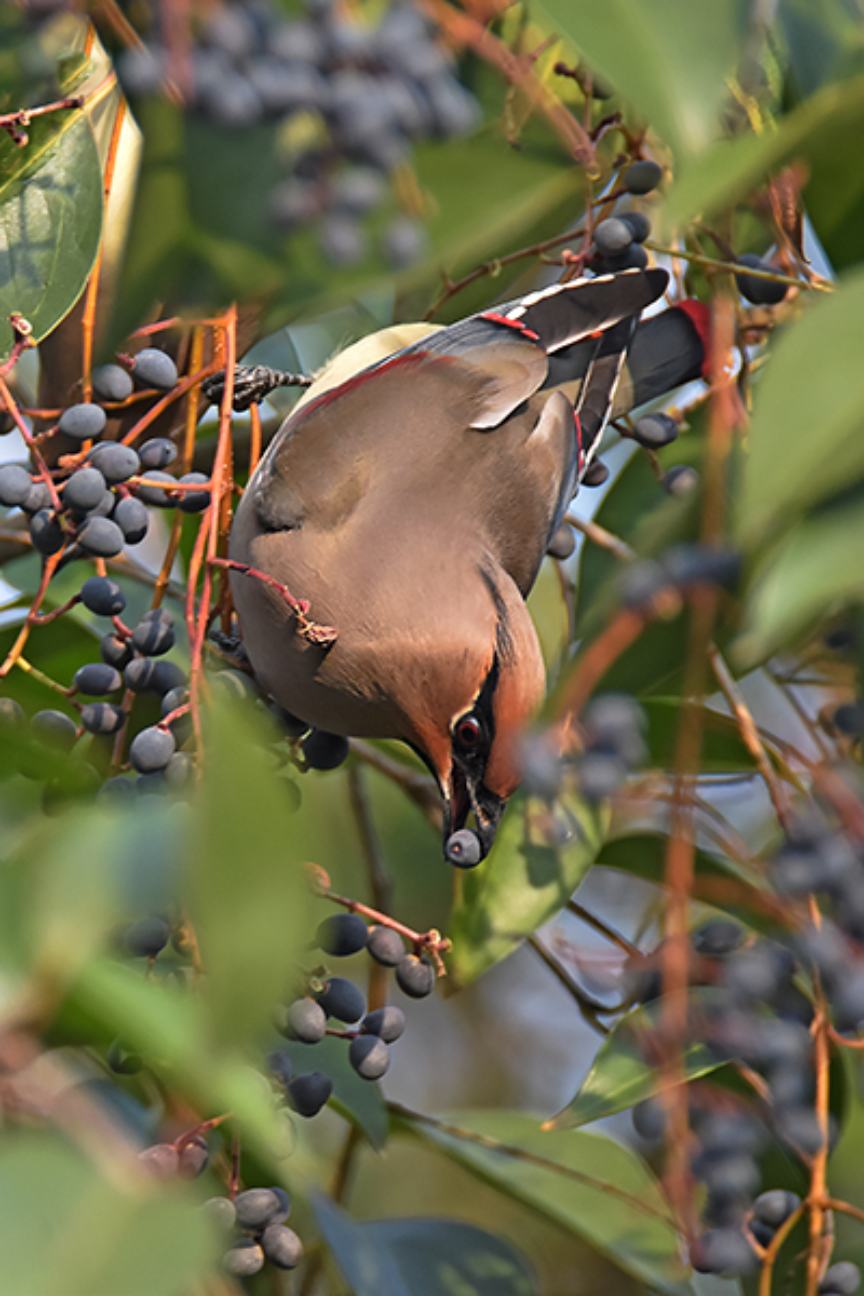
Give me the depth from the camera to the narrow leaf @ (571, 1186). ~46.9 cm.
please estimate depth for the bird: ~50.1 cm.
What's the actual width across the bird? ~6.4 cm.
